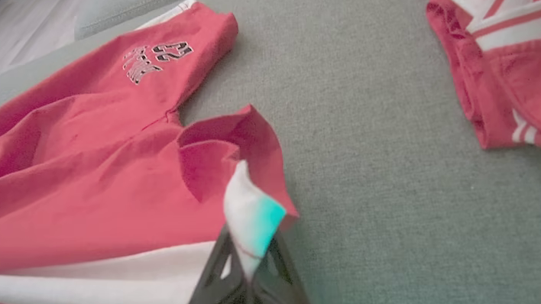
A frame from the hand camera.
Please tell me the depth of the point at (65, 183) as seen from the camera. Approximately 9 in
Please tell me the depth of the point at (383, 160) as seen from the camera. Approximately 8 in
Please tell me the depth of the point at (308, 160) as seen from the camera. Approximately 9 in
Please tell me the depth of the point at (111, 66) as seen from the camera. Approximately 14 in
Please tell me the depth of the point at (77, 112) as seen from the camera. Approximately 12 in
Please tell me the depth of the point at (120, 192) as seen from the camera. Approximately 8 in
